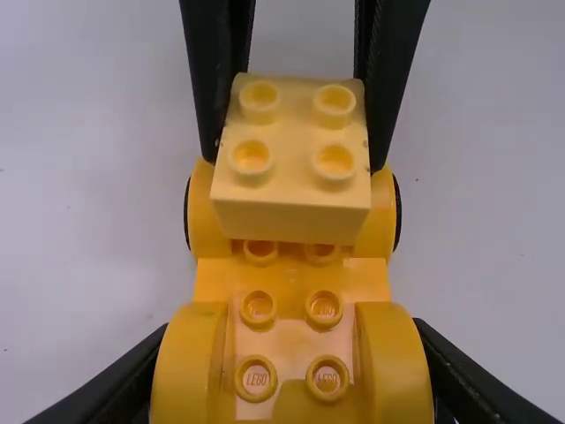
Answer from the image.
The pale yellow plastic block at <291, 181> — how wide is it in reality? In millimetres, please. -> 32 millimetres.
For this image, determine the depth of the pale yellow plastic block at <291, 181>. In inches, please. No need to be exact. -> 3 inches.
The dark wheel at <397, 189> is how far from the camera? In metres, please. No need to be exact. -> 0.10 metres.
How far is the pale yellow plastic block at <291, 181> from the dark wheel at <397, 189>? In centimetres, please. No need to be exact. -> 4 centimetres.
